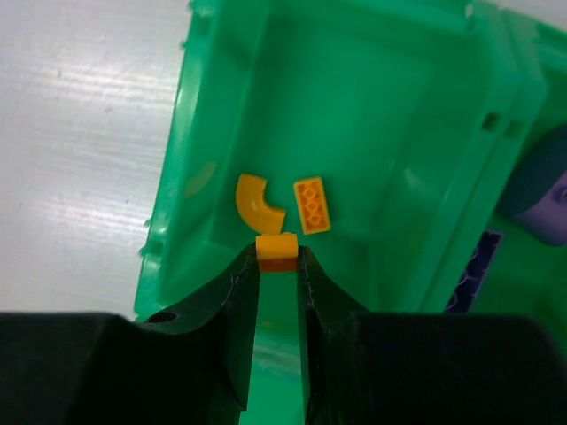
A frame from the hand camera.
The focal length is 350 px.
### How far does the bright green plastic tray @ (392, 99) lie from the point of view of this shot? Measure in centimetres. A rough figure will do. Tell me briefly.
Its depth is about 20 centimeters.

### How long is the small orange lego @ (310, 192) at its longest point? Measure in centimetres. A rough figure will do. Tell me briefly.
I make the small orange lego @ (310, 192) about 3 centimeters.

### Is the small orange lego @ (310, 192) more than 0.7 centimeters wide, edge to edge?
Yes.

